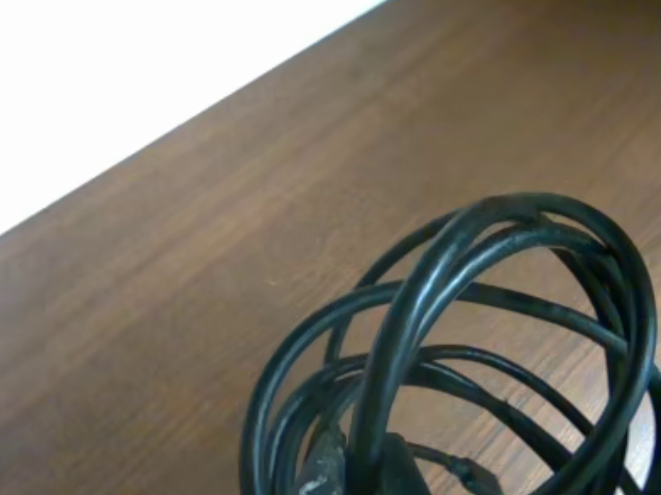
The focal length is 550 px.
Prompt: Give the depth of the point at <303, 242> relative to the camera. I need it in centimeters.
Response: It's about 46.9 cm away.

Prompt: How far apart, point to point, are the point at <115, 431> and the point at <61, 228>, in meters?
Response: Around 0.192 m, point to point.

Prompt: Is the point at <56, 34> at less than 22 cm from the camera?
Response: No.

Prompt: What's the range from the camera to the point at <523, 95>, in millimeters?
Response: It's about 579 mm away.

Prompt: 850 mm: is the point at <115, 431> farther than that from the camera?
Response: No.

